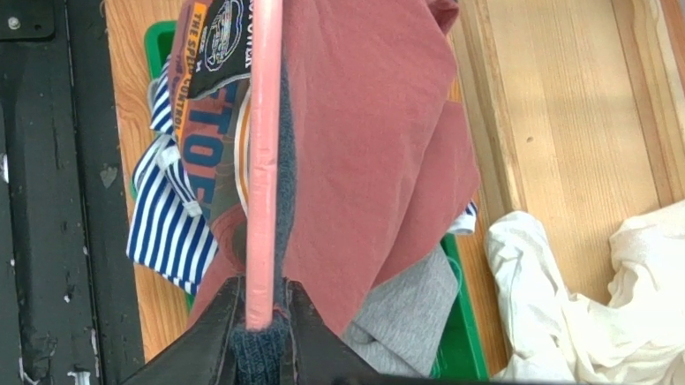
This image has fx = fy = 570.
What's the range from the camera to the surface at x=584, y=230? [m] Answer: 0.651
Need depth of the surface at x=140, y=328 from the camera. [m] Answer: 0.481
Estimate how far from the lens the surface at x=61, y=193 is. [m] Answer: 0.481
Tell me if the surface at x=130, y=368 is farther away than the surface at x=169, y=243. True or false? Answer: true
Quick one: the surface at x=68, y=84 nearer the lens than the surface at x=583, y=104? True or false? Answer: true
